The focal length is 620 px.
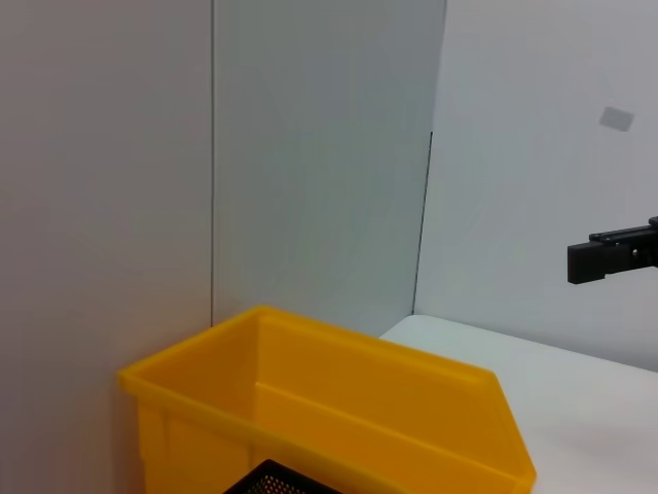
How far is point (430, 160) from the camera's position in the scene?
0.752 metres

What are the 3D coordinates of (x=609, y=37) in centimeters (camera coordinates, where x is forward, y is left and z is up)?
(64.1, -29.1, 21.5)

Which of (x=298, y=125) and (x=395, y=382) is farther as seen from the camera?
(x=298, y=125)

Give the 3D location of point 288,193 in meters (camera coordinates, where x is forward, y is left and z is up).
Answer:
(0.505, 0.027, 0.045)

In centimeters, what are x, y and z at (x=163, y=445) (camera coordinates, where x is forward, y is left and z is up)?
(36.7, 9.2, -11.4)

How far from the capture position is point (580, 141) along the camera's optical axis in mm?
678

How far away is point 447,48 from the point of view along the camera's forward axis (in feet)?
2.324

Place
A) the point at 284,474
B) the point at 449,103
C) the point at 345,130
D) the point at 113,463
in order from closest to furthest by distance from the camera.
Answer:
the point at 284,474 < the point at 113,463 < the point at 345,130 < the point at 449,103

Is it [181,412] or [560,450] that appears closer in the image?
[181,412]

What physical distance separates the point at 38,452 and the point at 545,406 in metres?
0.456

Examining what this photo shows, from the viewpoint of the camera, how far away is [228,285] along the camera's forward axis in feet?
1.505

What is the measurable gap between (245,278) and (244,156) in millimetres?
93

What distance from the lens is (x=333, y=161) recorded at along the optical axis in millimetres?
558

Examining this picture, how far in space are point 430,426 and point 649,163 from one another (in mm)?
417

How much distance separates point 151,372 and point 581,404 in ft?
1.418

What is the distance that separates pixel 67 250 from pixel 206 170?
11.3 centimetres

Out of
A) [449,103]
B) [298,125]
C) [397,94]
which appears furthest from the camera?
[449,103]

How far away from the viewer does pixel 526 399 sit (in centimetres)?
61.7

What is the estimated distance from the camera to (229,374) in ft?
1.468

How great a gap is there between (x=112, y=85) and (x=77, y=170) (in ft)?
0.162

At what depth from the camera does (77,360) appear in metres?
0.352

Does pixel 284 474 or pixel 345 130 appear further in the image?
pixel 345 130

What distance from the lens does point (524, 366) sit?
2.251ft
